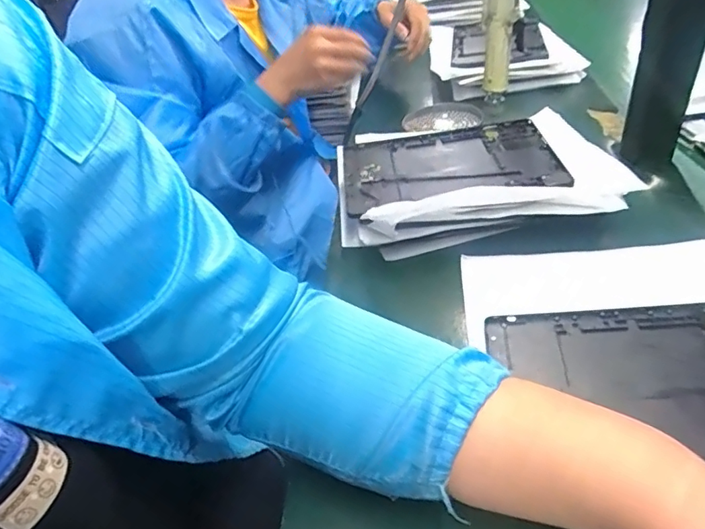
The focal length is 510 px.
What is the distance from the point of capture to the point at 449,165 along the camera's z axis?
586 millimetres

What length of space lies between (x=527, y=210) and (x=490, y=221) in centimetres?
3.7

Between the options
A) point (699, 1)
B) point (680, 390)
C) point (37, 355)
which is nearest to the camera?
point (37, 355)

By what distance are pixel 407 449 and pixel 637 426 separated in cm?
12.6

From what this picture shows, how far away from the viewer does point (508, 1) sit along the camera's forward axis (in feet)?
1.995

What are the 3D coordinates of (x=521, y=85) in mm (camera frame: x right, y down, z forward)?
(274, -288, 819)

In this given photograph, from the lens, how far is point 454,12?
102.3cm

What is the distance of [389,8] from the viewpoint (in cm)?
83.5

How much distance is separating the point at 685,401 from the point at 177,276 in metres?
0.349

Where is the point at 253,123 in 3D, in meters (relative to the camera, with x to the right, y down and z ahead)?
(-0.125, -0.179, 0.674)

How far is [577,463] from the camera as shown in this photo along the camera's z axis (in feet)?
0.834

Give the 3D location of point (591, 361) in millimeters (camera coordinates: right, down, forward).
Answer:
(189, 77, 391)

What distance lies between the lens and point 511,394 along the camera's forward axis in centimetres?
29.1

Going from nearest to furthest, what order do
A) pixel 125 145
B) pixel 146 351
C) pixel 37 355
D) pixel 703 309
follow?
1. pixel 37 355
2. pixel 125 145
3. pixel 146 351
4. pixel 703 309

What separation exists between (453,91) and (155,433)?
2.317 feet

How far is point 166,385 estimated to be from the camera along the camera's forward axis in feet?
1.060

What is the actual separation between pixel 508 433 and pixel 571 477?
3.8 cm

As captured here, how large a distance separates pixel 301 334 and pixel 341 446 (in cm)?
7.5

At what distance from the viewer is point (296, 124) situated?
87.0 centimetres

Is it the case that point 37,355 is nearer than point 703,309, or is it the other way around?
point 37,355

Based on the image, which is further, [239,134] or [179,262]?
[239,134]

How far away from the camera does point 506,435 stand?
0.274 meters

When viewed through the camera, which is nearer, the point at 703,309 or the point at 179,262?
the point at 179,262
